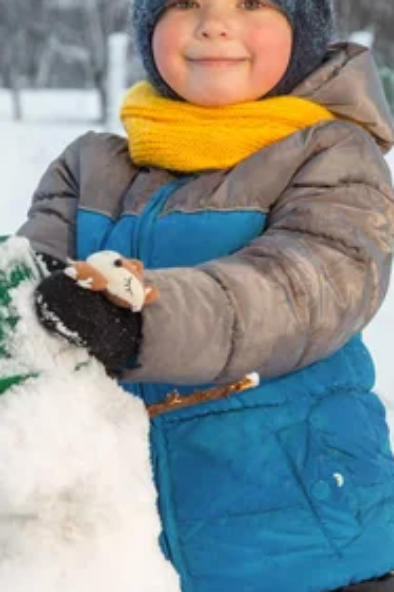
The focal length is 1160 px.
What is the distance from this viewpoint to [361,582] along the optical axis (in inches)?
61.6

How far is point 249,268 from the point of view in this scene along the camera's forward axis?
4.24 ft

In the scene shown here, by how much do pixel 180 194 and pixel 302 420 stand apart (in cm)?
36

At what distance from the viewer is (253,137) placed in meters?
1.61

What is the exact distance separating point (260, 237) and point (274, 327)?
19cm

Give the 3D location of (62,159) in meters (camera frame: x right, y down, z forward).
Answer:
(-0.22, -0.23, 1.89)

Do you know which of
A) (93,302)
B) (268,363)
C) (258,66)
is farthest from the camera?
(258,66)

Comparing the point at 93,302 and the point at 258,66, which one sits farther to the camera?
the point at 258,66

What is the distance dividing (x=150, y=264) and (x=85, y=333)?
490 millimetres

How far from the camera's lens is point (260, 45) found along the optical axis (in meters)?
1.68

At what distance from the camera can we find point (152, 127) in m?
1.70

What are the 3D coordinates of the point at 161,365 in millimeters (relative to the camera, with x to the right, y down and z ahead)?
(-37, 71, 1195)

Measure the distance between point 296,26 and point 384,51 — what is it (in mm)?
16121

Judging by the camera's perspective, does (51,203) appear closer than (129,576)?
No

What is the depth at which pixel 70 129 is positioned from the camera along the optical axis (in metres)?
21.2

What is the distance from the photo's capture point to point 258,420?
1526 millimetres

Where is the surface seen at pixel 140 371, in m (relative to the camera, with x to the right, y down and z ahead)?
(-0.06, 0.08, 1.20)

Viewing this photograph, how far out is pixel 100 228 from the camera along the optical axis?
171cm

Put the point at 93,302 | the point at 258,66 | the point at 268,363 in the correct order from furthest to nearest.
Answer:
1. the point at 258,66
2. the point at 268,363
3. the point at 93,302

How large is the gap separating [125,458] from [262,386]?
0.36 metres

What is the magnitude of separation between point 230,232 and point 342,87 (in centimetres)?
30

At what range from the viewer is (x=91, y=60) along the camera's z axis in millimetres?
27986
